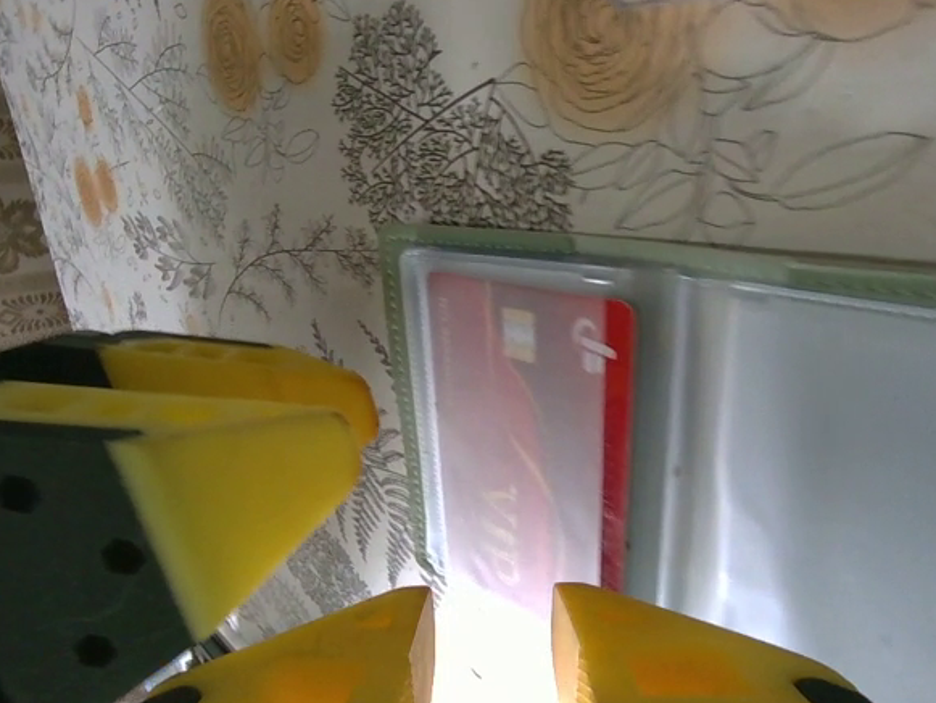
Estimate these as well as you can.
what correction lines the end effector up with the red credit card at (x=530, y=424)? horizontal and vertical
Answer in a sentence. I'd say 9 mm right and 6 mm up.
How far does the hand need to go straight ahead to be even with the red credit card at (x=530, y=424)? Tell me briefly. 47 mm in the pointing direction.
